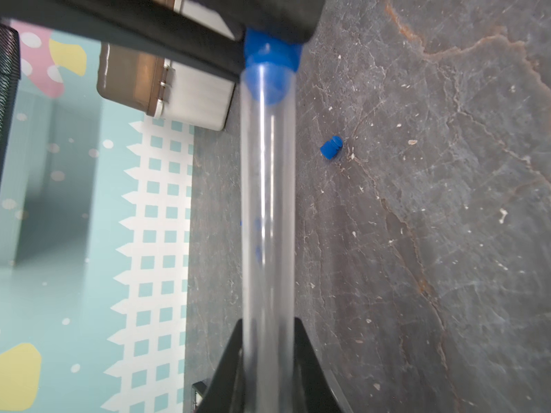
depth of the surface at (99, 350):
494 millimeters
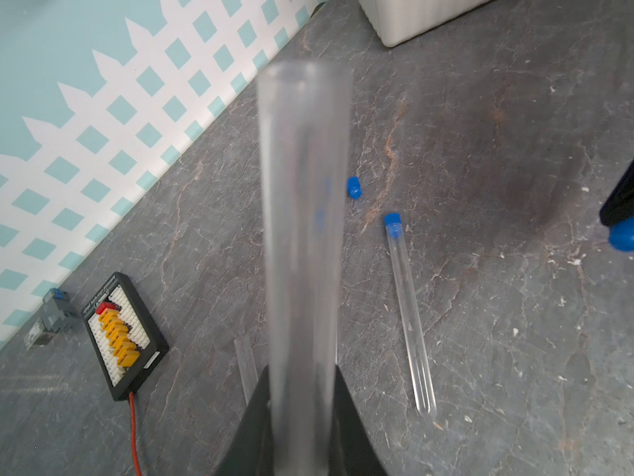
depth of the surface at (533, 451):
188 millimeters
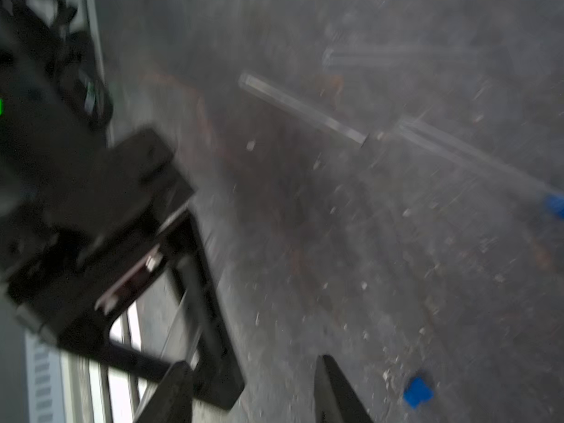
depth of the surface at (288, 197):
318 millimeters
